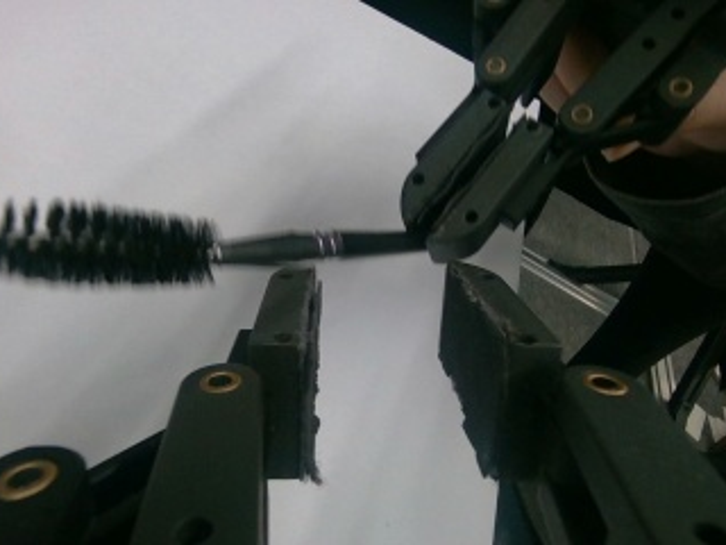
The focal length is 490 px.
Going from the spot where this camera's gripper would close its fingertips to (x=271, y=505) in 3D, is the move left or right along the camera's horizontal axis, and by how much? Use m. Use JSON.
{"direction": "left", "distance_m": 0.037}

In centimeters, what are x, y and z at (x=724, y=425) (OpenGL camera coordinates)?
(104.8, -44.5, -147.6)

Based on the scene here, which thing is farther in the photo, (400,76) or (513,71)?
(400,76)

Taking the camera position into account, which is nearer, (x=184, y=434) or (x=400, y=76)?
(x=184, y=434)

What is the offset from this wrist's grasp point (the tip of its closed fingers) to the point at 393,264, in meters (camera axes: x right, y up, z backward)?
(0.012, 0.011, -0.159)

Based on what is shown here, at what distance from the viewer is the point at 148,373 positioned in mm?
181

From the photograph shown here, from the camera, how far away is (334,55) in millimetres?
389

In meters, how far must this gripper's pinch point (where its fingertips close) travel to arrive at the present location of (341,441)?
0.105

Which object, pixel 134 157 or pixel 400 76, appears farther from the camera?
pixel 400 76

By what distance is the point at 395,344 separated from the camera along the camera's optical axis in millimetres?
239

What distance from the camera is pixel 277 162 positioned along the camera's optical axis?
0.283 meters

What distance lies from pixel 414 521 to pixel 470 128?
5.81 inches

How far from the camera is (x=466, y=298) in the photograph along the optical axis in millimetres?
95

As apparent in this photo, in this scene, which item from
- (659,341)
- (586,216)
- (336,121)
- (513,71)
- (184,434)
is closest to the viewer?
(184,434)

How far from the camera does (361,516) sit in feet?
0.601

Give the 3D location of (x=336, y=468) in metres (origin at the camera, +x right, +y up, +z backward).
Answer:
(-0.010, -0.076, -0.190)

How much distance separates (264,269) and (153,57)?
0.167m

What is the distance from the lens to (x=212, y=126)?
0.280 metres

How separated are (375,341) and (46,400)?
136 millimetres

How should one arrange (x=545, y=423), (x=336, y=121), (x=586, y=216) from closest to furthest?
(x=545, y=423), (x=336, y=121), (x=586, y=216)

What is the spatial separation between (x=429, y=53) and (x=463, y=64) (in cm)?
3.9

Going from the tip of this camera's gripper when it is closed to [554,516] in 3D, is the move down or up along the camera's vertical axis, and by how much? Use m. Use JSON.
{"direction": "down", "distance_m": 0.029}

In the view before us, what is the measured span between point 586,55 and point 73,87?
24.6 centimetres

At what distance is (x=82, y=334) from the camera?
179mm

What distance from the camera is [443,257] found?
0.420ft

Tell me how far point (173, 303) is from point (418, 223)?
123 mm

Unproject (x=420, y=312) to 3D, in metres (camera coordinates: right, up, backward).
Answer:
(0.030, -0.021, -0.259)
